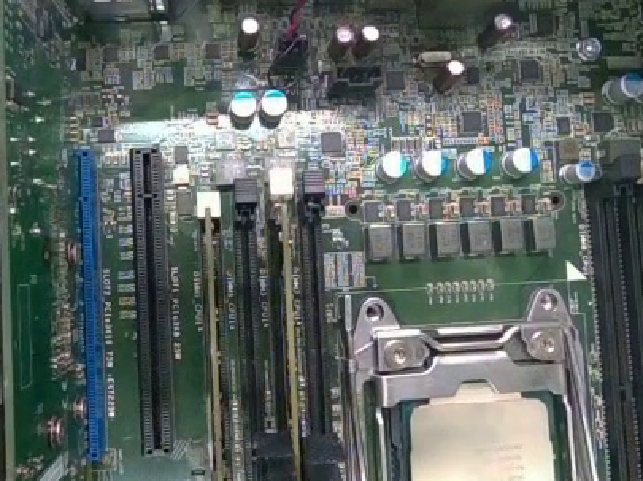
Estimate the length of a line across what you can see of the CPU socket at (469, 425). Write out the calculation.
True span: about 7.5 cm
Endpoints: (346, 431), (589, 420)
Span in the image = sqrt((589 - 346)^2 + (431 - 420)^2) = 243 px
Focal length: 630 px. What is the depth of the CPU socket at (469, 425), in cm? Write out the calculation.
Depth = focal length * true span / span in the image = 630 * 7.5 / 243 = 19.4 cm
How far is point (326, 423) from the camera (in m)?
0.19
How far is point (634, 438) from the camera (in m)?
0.19
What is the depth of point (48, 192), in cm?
14.9
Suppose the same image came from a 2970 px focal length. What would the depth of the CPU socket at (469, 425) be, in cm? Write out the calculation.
Depth = focal length * true span / span in the image = 2970 * 7.5 / 243 = 91.7 cm
